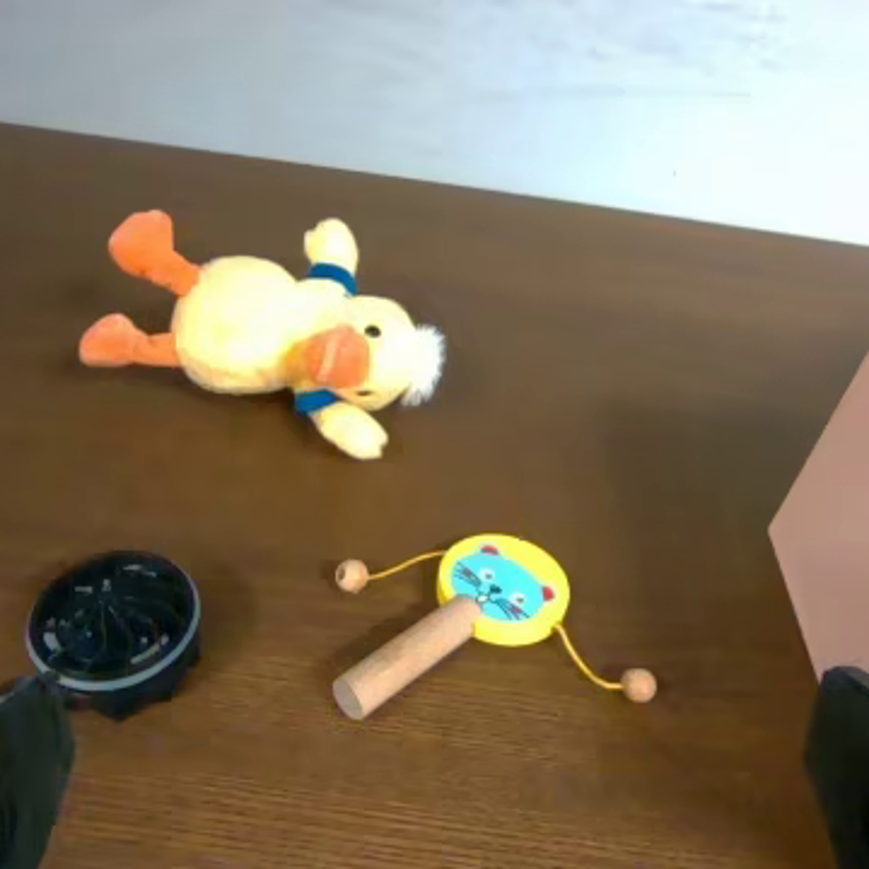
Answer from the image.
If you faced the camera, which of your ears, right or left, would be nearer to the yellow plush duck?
Right.
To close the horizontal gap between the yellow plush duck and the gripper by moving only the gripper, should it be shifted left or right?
Left.
